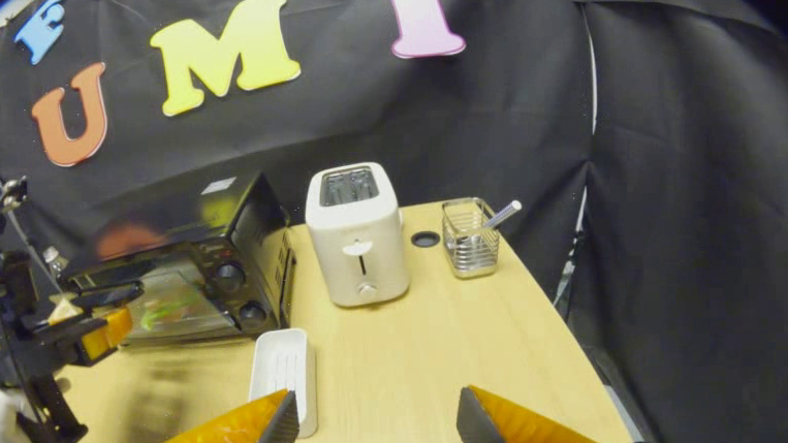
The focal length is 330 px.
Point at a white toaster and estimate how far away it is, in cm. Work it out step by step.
Position in the image: (355, 224)
Endpoints: (313, 244), (401, 225)
Apparent size = √((401 − 313)² + (244 − 225)²) = 90 px
Actual size ≈ 11.7 cm
Distance = focal length × actual size ÷ apparent size = 330 × 11.7 ÷ 90 = 42.9 cm
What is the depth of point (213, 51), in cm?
55.2
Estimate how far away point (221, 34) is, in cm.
52.7
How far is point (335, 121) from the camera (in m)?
0.684
